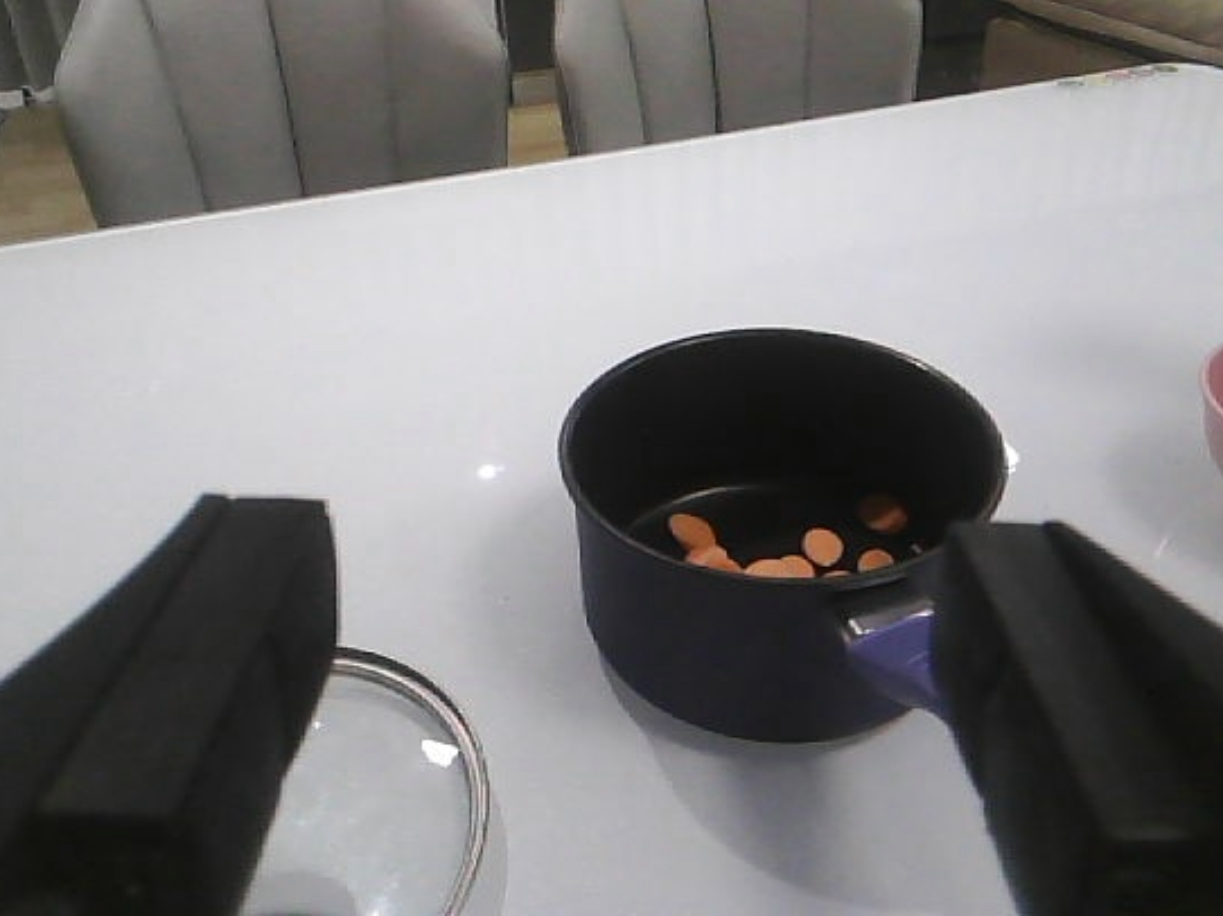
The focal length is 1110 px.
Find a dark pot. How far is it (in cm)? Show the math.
Pixel: (763, 432)
Edges: (668, 709), (837, 338)
Size in the image = sqrt((837 - 668)^2 + (709 - 338)^2) = 408 px
True size: about 17.2 cm
Distance = focal length * true size / size in the image = 1110 * 17.2 / 408 = 46.8 cm
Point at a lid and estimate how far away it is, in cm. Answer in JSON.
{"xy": [377, 831], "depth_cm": 38.9}
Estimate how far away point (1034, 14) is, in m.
1.732
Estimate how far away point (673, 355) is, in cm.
49.1
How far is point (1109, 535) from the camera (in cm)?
50.1
